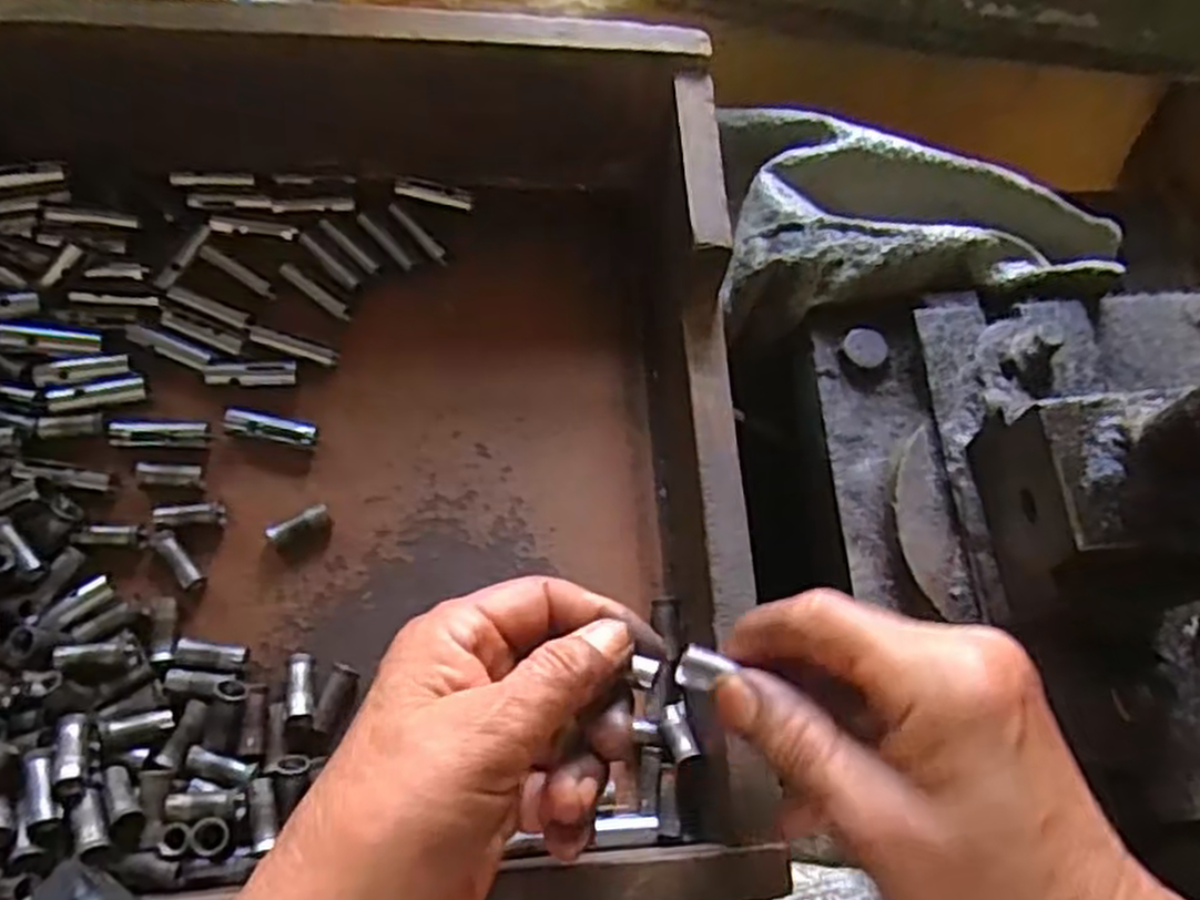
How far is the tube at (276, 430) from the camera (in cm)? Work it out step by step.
Edge pixels: (222, 418), (319, 436)
Actual span ≈ 4.1 cm
Span in pixels = √((319 − 222)² + (436 − 418)²) = 99 px
Focal length ≈ 890 px
Distance = focal length × actual span ÷ span in pixels = 890 × 4.1 ÷ 99 = 36.9 cm
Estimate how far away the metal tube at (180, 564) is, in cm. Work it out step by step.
Edge pixels: (156, 531), (197, 588)
Actual span ≈ 2.7 cm
Span in pixels = √((197 − 156)² + (588 − 531)²) = 70 px
Distance = focal length × actual span ÷ span in pixels = 890 × 2.7 ÷ 70 = 34.3 cm
